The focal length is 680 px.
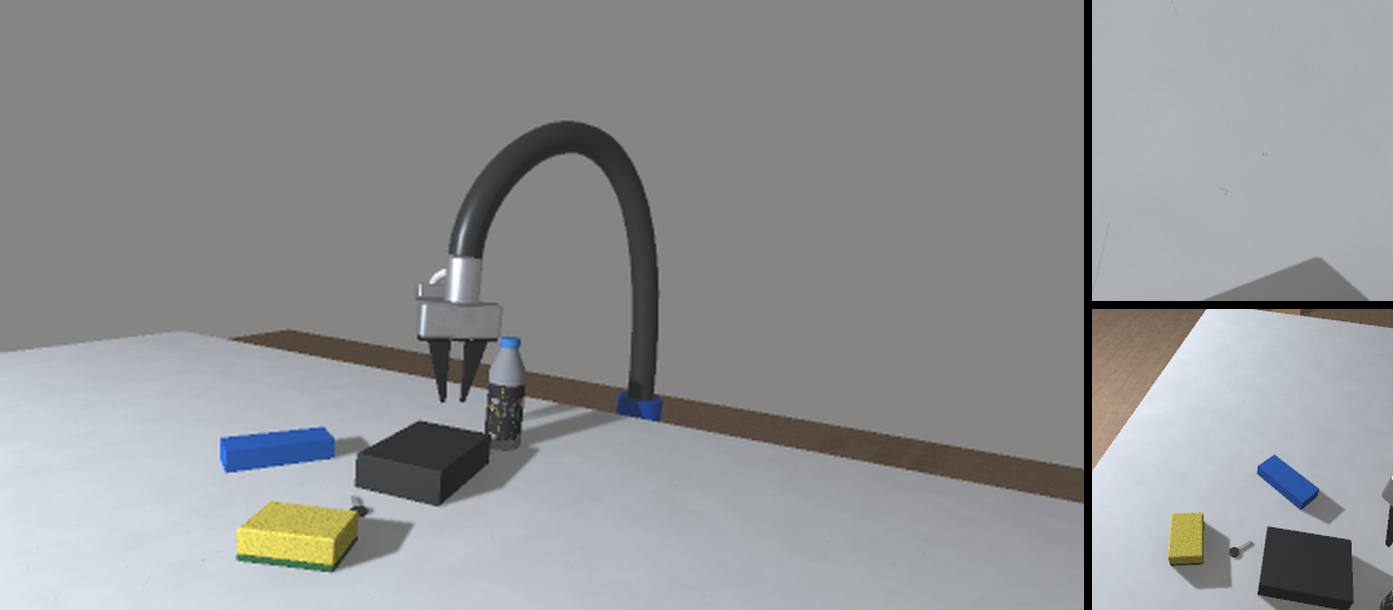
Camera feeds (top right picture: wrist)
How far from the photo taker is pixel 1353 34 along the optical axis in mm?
198

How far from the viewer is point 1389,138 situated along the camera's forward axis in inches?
8.25

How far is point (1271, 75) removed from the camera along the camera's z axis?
20.0 cm

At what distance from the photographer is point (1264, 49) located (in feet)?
0.647
